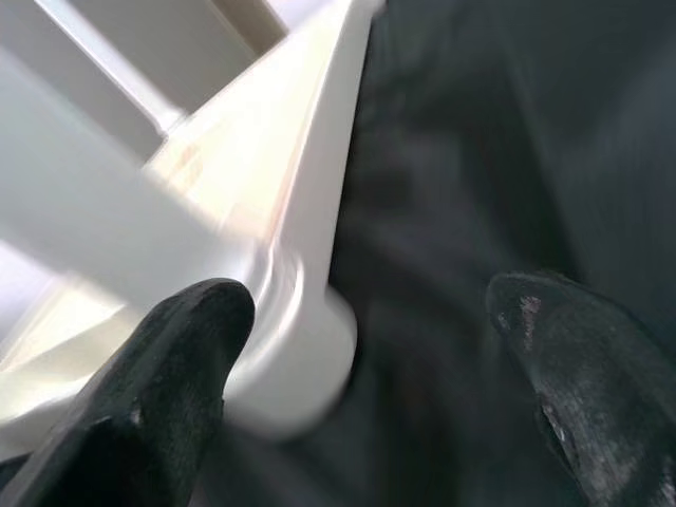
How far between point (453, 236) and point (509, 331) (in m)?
0.099

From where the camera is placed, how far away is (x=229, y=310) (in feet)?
0.292

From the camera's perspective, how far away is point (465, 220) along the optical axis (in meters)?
0.187

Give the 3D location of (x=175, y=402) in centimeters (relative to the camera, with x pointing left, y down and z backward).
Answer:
(2.6, 2.5, -6.8)

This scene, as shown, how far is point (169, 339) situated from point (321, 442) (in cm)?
11.2

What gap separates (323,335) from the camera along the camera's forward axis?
0.160 m

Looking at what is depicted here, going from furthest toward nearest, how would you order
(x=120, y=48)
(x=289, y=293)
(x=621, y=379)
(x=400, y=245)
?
(x=120, y=48), (x=400, y=245), (x=289, y=293), (x=621, y=379)

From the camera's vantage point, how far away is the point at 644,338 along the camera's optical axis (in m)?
0.066

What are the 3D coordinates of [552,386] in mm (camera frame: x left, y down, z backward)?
(-38, 25, -77)

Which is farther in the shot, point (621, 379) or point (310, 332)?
point (310, 332)

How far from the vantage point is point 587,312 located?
0.244ft

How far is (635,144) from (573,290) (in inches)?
4.17

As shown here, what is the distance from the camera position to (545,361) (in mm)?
79

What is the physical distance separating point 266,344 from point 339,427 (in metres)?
0.054

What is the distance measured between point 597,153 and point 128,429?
174 mm

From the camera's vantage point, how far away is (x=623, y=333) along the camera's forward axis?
0.068m

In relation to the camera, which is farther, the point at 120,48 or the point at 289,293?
the point at 120,48

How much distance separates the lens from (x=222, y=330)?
0.086m

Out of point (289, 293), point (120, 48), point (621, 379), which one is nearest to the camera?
point (621, 379)

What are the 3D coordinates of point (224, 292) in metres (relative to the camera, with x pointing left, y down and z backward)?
(0.024, 0.009, -0.088)

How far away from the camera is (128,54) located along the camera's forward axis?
587 millimetres

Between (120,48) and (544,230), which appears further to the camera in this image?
(120,48)

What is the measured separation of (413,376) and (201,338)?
3.91 inches
